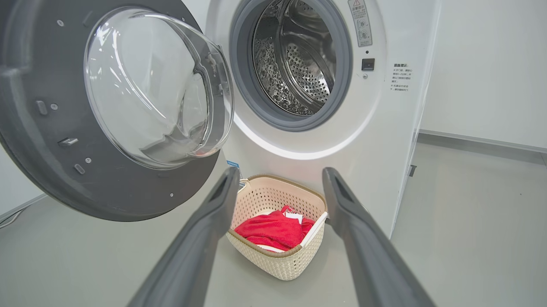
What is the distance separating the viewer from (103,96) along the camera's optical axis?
28.2cm

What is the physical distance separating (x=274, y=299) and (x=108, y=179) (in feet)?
1.42

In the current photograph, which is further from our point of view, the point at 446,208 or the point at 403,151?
the point at 446,208

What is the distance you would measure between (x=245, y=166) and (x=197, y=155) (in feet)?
1.17

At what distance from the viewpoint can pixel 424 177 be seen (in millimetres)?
778

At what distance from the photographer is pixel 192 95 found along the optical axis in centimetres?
38.2

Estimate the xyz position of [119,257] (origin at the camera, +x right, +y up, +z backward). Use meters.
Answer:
(-0.493, -0.332, -0.634)

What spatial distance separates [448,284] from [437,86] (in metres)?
0.72

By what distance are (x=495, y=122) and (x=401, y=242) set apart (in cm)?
63.1

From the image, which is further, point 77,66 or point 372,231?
point 77,66

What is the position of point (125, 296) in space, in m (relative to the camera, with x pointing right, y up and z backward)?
(-0.389, -0.374, -0.508)

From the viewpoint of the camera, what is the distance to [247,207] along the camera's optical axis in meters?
0.68

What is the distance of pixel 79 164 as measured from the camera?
0.837 ft

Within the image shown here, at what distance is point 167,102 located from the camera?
1.120ft

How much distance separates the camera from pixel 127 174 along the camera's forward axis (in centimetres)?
31.8

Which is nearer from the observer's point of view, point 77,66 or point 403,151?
point 77,66

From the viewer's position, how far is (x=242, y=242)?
49.8 cm
